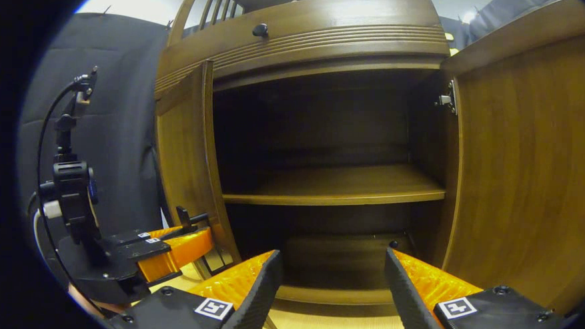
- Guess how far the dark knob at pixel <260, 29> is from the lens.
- About 10.6 inches.
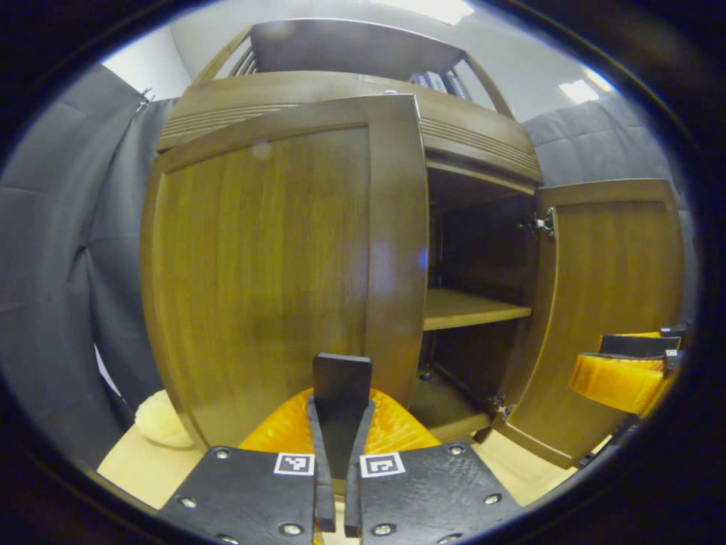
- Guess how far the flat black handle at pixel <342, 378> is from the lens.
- About 4.2 inches.
